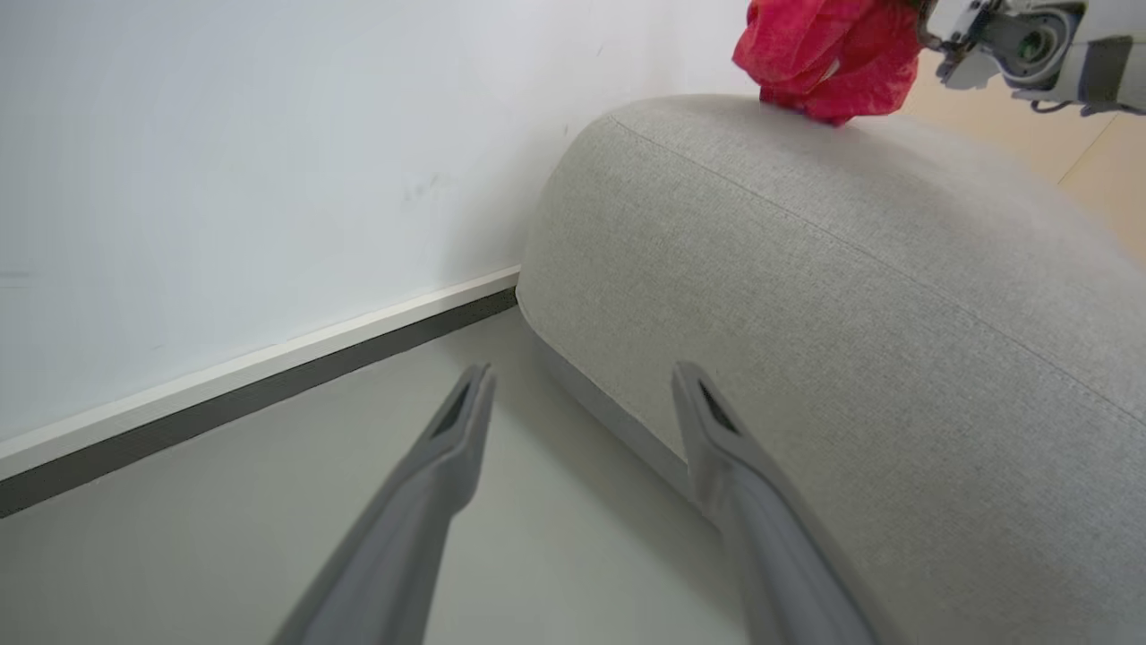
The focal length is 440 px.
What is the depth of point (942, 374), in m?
0.252
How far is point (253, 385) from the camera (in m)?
0.410
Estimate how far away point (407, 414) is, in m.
0.475
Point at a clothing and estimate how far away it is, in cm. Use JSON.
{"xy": [825, 50], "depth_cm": 33.3}
